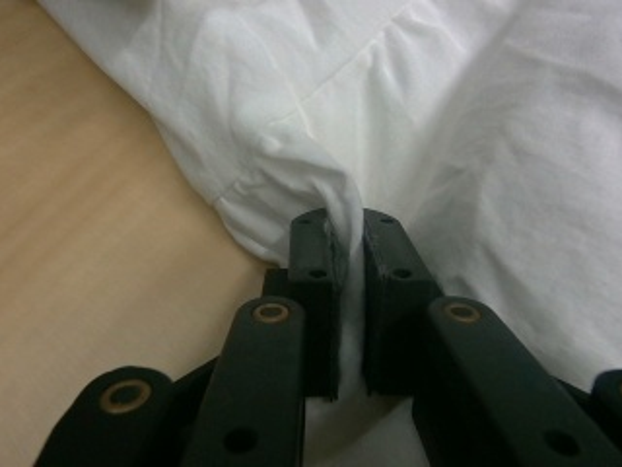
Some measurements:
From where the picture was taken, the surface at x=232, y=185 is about 11.1 centimetres away.
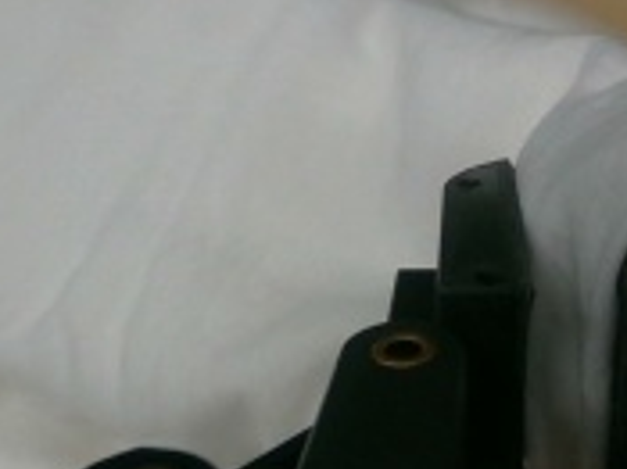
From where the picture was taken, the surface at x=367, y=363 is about 7.2 centimetres away.
